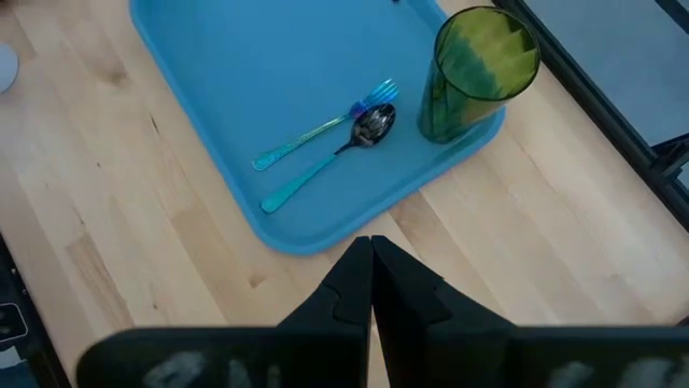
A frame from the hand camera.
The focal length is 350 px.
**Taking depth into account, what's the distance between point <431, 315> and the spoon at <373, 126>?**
It comes to 391 millimeters.

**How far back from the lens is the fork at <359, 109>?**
448 millimeters or so.

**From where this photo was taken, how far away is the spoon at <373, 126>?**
It's about 437 millimeters away.

